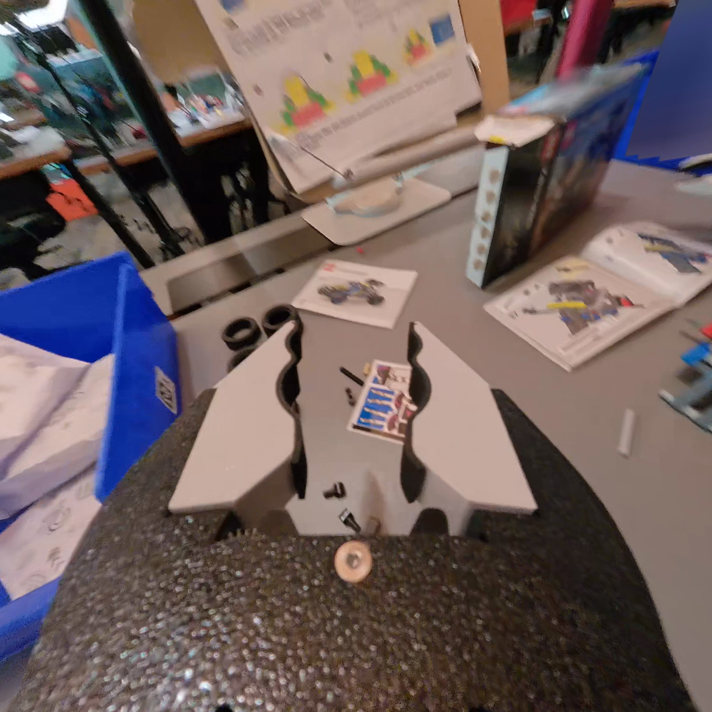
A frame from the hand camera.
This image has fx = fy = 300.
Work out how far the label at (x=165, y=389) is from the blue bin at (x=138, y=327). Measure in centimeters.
I get 5.9 centimeters.
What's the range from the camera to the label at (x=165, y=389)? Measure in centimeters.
About 27.4 centimeters from the camera.
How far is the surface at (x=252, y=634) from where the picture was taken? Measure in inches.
1.7 inches from the camera.
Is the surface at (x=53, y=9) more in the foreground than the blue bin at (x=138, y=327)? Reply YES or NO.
NO
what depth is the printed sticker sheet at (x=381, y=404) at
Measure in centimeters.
The depth is 26.6 centimeters.
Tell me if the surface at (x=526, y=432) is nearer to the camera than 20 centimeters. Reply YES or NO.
YES
